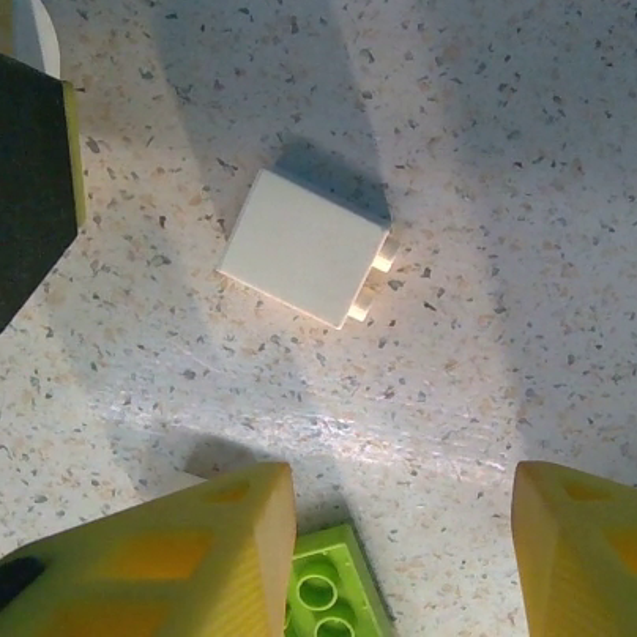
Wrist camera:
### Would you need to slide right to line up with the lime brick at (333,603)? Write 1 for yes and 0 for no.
0

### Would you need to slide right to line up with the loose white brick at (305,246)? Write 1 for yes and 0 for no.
0

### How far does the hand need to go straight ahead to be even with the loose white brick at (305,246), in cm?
8.3 centimeters.

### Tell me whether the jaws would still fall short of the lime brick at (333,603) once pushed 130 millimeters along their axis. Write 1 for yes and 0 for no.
0

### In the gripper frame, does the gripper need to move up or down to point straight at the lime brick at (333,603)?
Down.

